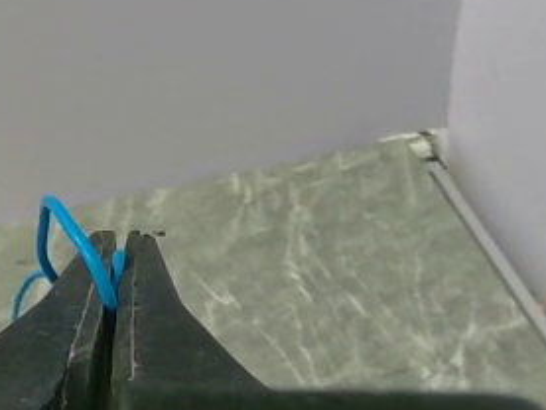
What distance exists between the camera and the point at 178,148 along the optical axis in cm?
69.3

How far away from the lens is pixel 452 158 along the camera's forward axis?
760 millimetres

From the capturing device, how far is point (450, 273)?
63.3 cm

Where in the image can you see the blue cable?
(58, 225)

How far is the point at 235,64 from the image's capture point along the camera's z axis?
64.9cm

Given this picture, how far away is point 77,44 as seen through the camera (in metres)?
0.596

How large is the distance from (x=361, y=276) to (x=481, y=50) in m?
0.210

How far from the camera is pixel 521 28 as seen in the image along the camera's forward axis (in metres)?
0.592

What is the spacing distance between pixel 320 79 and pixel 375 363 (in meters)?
0.249

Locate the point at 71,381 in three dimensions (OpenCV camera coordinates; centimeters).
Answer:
(-2.1, 1.8, 7.9)

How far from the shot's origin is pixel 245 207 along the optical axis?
69.1cm

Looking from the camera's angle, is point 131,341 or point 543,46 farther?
point 543,46

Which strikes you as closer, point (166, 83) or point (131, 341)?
point (131, 341)

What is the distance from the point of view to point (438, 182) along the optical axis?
2.325 ft

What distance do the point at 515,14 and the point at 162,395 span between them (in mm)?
606

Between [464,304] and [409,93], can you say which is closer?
[464,304]

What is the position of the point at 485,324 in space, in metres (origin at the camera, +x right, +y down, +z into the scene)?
(0.152, 0.085, 0.598)

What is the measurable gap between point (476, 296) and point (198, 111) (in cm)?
26.8
